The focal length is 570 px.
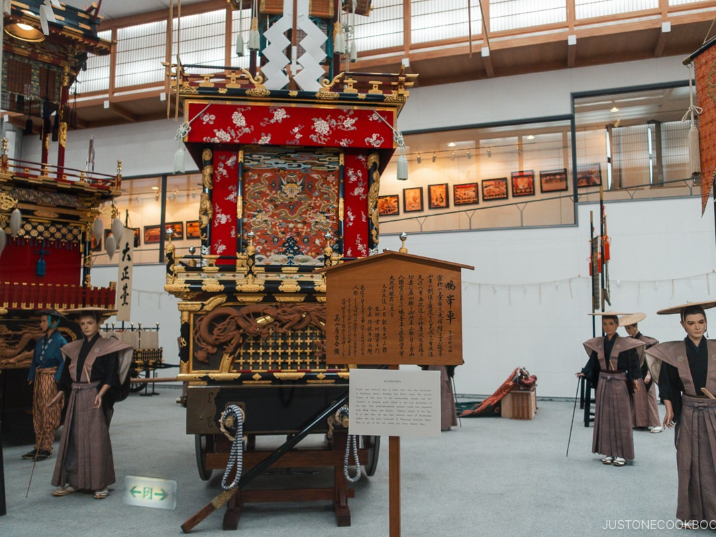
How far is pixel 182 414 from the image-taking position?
9246mm

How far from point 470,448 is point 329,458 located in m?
2.74

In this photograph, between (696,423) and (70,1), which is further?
(70,1)

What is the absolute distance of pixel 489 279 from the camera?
36.2ft

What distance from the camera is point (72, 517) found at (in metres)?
4.14

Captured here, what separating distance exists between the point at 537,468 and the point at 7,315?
6.40 meters

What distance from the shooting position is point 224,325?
4249 mm

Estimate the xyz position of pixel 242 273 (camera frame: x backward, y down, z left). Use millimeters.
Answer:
(-4365, 39, 885)

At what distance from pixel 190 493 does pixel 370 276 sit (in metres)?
3.05

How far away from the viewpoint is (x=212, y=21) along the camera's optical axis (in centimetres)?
1280

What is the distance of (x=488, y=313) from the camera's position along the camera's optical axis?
11.0 meters

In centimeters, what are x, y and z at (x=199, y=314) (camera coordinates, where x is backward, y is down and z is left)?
(-423, 34, 118)

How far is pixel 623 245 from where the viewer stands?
1034 cm

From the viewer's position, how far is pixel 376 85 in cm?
492

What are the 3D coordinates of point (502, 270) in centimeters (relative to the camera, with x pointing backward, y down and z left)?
(-1097, 3, -279)

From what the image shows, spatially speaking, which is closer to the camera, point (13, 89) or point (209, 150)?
point (209, 150)

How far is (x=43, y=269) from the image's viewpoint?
870 cm

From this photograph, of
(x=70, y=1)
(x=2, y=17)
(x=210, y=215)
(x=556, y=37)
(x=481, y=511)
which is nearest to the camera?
(x=2, y=17)

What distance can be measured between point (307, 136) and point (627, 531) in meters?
3.72

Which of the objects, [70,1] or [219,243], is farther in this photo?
[70,1]

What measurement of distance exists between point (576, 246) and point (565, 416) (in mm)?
3369

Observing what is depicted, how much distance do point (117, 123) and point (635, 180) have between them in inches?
468

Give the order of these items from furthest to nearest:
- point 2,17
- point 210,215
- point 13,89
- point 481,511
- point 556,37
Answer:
point 556,37 > point 13,89 > point 210,215 > point 481,511 > point 2,17
